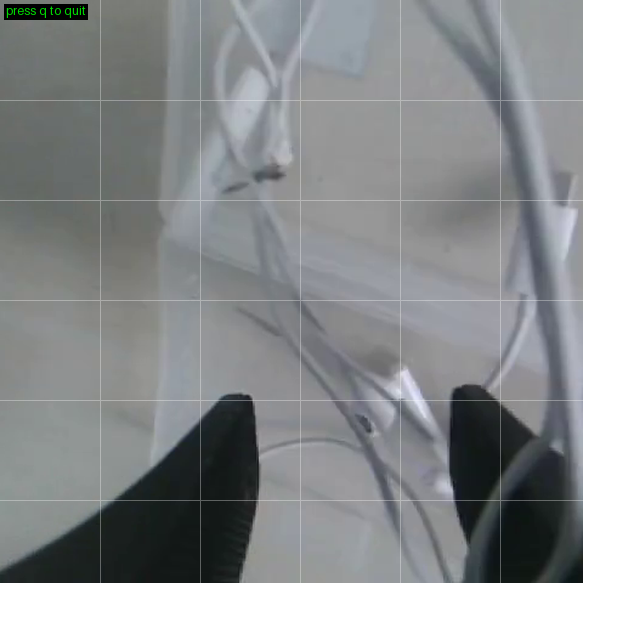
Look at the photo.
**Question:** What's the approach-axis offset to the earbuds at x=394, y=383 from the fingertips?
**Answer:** 4.2 centimetres.

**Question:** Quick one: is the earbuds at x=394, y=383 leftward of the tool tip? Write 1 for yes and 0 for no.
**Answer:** 0

